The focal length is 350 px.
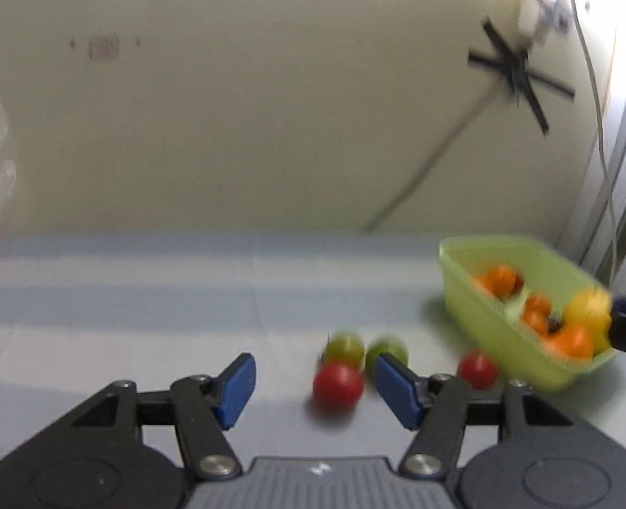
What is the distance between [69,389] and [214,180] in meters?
0.272

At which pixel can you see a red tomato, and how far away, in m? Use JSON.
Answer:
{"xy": [338, 385], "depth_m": 0.189}

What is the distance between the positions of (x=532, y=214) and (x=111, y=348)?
2.048 feet

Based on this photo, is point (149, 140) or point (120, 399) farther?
point (149, 140)

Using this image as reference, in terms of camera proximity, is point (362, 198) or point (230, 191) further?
point (362, 198)

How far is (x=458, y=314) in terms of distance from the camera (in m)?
0.278

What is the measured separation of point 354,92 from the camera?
14.35 inches

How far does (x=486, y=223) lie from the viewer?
1.655 ft

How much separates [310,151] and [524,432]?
371 mm

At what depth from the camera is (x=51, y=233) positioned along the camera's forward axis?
0.351 metres

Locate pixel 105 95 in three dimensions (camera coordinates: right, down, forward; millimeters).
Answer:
(-222, -175, 298)

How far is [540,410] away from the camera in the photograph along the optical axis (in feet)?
0.239

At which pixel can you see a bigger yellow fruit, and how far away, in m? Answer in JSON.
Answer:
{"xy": [588, 312], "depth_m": 0.233}

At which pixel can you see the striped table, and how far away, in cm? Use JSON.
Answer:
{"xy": [125, 333], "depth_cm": 23.2}

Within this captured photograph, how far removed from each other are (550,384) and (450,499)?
8.54 inches

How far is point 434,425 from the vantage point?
0.072 m

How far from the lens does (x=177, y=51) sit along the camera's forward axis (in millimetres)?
298

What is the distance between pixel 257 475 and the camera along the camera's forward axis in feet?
0.179

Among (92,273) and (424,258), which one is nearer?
(92,273)

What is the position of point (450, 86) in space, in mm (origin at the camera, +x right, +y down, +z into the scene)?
(171, -214, 380)
